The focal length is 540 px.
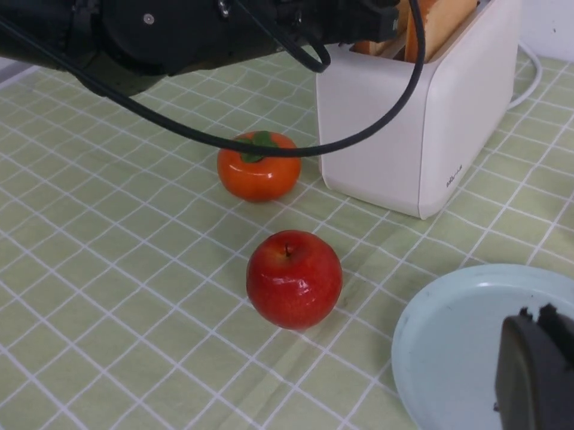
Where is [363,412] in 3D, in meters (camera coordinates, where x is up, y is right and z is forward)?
(-0.148, 0.057, 0.399)

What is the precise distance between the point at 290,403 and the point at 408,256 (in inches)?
7.04

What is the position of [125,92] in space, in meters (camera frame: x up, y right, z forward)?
(0.071, -0.093, 0.322)

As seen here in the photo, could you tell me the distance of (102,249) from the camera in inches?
22.95

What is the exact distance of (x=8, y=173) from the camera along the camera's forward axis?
0.721m

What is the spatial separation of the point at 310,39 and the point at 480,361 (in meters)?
0.273

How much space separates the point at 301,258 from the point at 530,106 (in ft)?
1.312

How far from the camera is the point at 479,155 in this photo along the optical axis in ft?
1.960

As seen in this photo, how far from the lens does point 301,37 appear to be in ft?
1.234

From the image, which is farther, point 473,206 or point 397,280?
point 473,206

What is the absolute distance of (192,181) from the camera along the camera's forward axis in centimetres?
64.5

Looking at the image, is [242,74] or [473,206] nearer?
[473,206]

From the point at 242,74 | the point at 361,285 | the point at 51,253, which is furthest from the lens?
the point at 242,74

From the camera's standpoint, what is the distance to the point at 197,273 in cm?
53.4

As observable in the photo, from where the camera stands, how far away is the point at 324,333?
0.457 metres

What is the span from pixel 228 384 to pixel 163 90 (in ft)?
1.704

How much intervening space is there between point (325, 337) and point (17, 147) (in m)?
0.543

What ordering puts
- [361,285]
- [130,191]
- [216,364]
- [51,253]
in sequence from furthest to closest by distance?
[130,191]
[51,253]
[361,285]
[216,364]

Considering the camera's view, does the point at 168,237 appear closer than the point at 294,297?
No

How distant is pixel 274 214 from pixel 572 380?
50.1cm

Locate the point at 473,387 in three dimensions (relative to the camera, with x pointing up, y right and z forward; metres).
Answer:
(-0.129, 0.139, 0.396)

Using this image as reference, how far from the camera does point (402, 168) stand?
1.572ft

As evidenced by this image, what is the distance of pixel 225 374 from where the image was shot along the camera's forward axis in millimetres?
444
